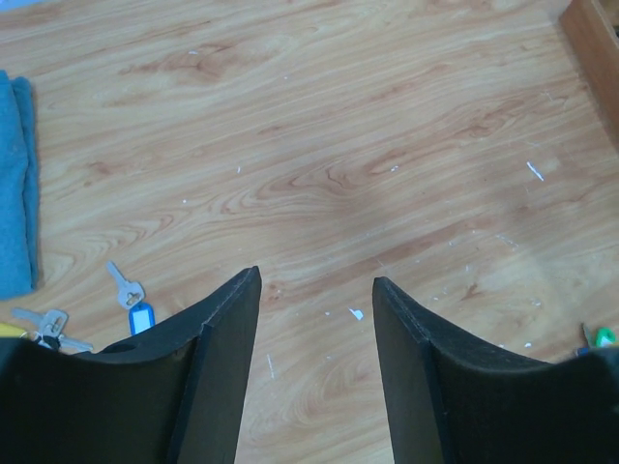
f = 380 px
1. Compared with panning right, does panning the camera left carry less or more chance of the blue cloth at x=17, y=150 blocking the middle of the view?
More
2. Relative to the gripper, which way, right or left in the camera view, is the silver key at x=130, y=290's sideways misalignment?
Left
